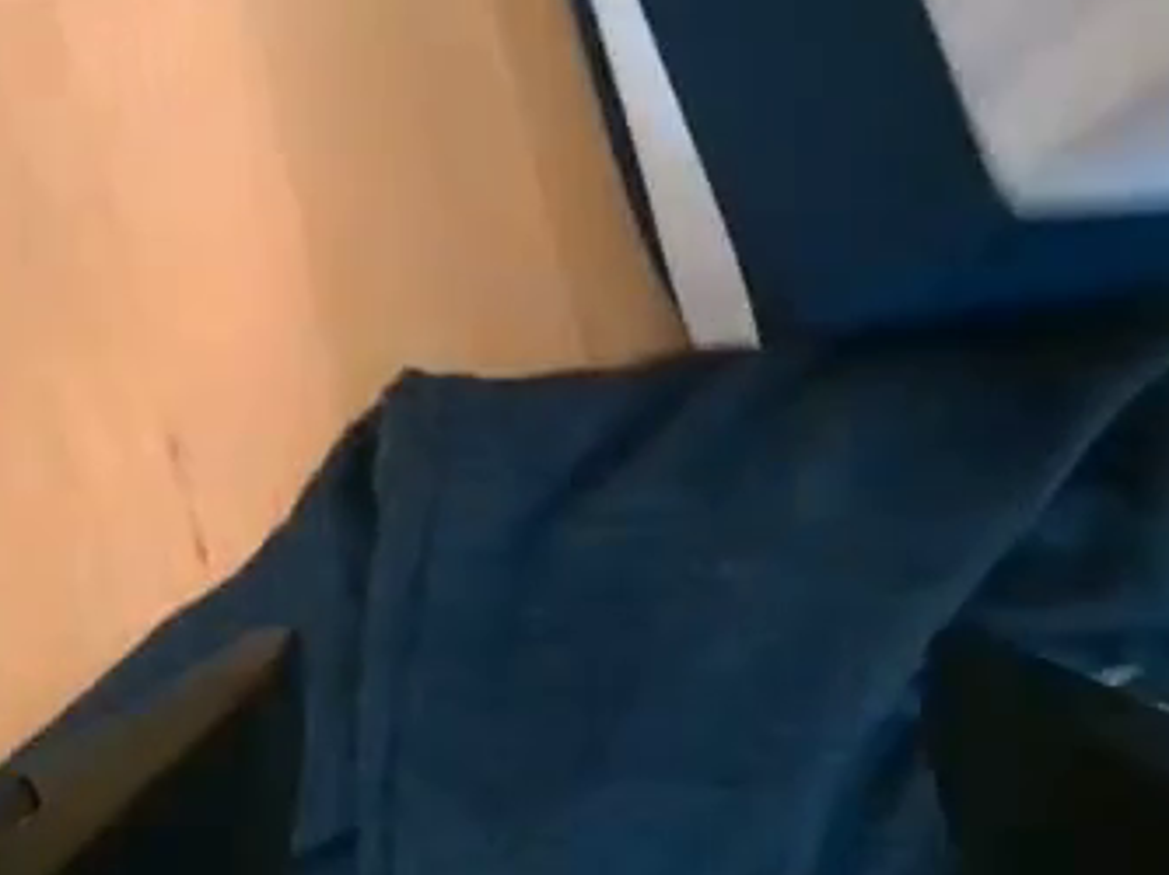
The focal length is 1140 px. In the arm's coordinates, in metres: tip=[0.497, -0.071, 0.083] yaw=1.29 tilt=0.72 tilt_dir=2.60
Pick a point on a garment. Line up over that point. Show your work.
Garment: at (617, 747)
Where the gripper would land: (521, 746)
Gap right in the image ≈ 0.012 m
Gap up in the image ≈ 0.000 m
Image right, in the arm's axes = (cos(yaw), sin(yaw)) = (cos(1.29), sin(1.29)) = (0.277, 0.961)
Image up, in the arm's axes = (-sin(yaw), cos(yaw)) = (-0.961, 0.277)
Move = gap right × image right + gap up × image up = 0.012 × (0.277, 0.961) + 0.000 × (-0.961, 0.277) = (0.003, 0.012) m
New position = tip + move = (0.497, -0.071) + (0.003, 0.012) = (0.500, -0.059) m
Length of the move = √(0.003² + 0.012²) = 0.012 m
Lined up to begin with (within 0.02 m)? 0.012 < 0.02, so yes
